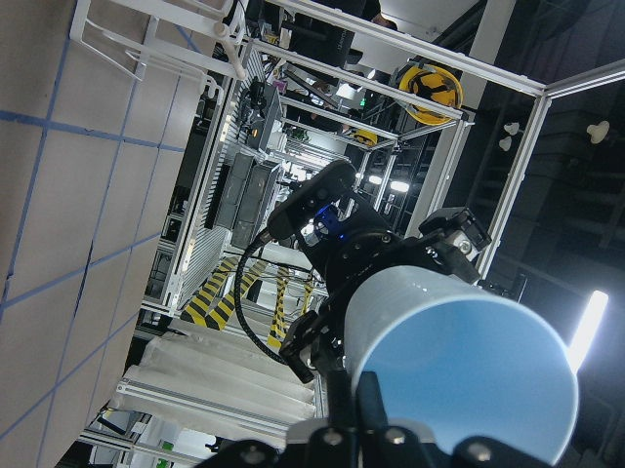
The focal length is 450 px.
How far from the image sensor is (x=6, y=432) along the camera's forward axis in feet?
2.293

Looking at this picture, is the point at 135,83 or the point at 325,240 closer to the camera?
the point at 325,240

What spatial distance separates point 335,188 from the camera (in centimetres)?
34.3

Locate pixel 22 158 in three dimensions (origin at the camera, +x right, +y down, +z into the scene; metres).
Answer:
(-0.339, -0.090, 0.525)

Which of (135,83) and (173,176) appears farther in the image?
(173,176)

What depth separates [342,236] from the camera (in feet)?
1.088

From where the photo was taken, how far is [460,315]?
0.210 metres

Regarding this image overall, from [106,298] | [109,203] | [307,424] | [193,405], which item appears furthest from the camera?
[193,405]

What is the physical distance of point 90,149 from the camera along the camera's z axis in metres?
0.687

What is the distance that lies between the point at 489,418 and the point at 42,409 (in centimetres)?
87.7

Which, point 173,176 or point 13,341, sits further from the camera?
point 173,176

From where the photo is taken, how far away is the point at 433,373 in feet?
0.719

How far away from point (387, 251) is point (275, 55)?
1.657m

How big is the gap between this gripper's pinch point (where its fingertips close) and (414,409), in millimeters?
66

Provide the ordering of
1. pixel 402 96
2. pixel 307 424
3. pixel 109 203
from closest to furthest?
pixel 307 424, pixel 109 203, pixel 402 96

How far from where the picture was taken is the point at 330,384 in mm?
145

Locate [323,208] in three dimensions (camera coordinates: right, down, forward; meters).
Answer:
(0.006, -0.021, 0.345)

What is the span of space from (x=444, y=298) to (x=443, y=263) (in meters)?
0.121

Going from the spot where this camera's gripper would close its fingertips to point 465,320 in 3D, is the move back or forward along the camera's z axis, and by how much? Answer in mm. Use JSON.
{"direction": "forward", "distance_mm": 49}

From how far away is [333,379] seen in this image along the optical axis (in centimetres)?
14.9

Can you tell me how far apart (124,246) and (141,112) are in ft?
1.005

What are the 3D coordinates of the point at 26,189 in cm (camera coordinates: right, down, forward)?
(-35.2, -5.7, 55.1)

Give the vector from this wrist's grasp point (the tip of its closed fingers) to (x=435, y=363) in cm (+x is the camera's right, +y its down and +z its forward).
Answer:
(4.6, 0.5, 6.1)

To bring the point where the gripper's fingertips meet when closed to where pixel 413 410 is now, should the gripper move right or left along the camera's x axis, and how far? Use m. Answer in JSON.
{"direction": "right", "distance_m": 0.033}

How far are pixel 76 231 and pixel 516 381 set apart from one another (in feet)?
2.357

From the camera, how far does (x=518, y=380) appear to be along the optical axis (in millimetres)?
190

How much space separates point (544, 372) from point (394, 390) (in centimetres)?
6.8
